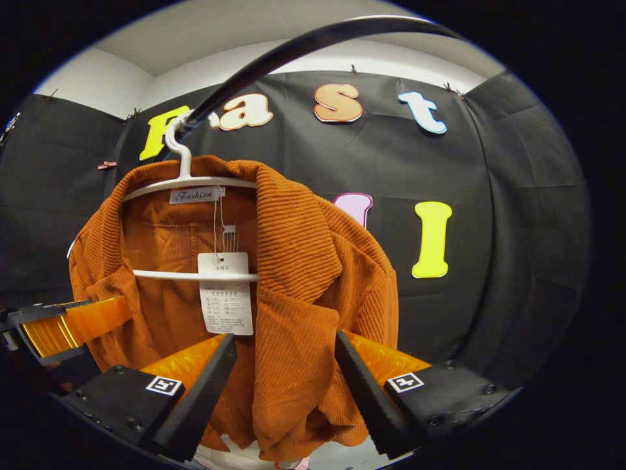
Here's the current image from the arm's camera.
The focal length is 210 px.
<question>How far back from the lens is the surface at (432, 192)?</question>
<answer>About 63 cm.</answer>
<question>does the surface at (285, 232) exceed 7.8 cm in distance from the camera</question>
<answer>Yes.</answer>
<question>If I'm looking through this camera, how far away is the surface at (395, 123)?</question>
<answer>About 65 cm.</answer>
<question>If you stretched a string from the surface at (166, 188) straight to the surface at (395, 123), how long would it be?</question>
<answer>About 81 cm.</answer>
